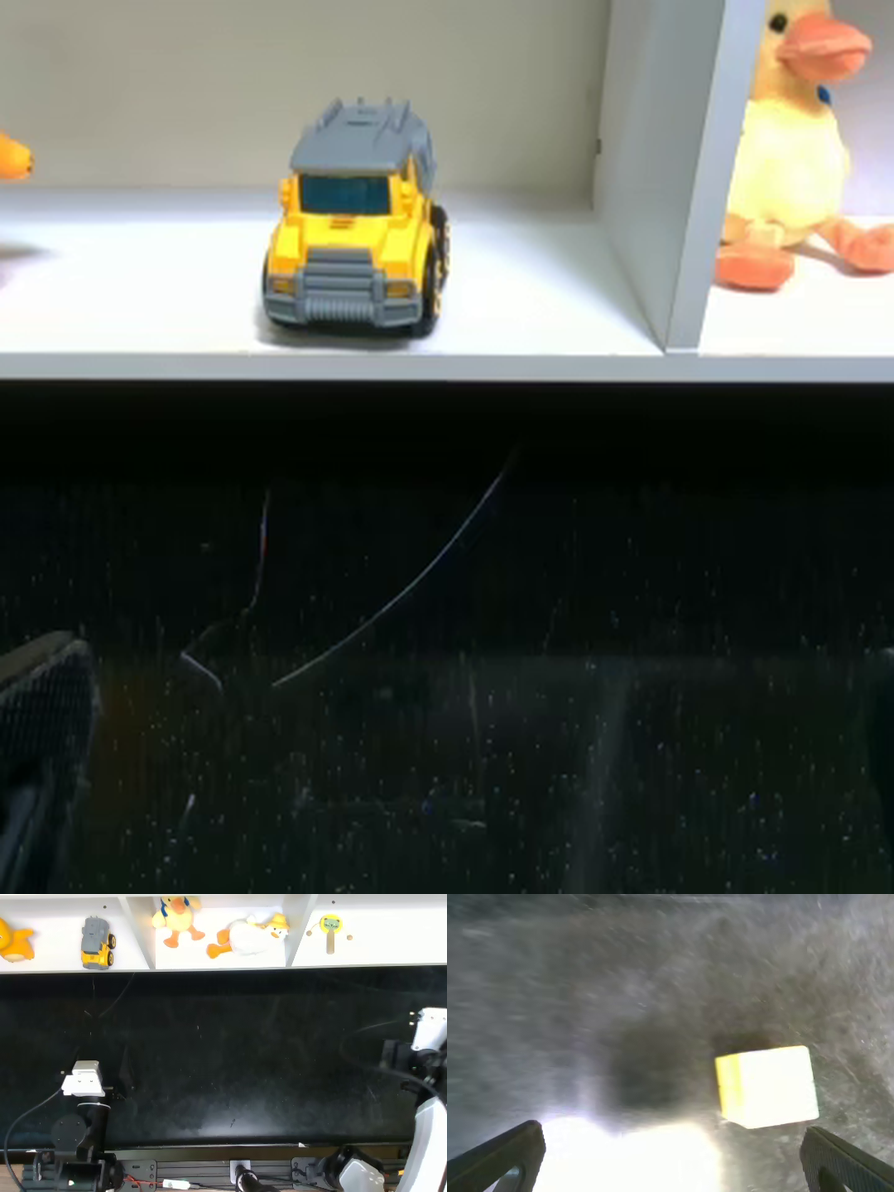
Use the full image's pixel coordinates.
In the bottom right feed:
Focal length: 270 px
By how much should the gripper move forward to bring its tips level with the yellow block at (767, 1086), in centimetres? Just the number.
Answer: 7.5
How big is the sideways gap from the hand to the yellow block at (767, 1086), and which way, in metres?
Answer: right: 0.062
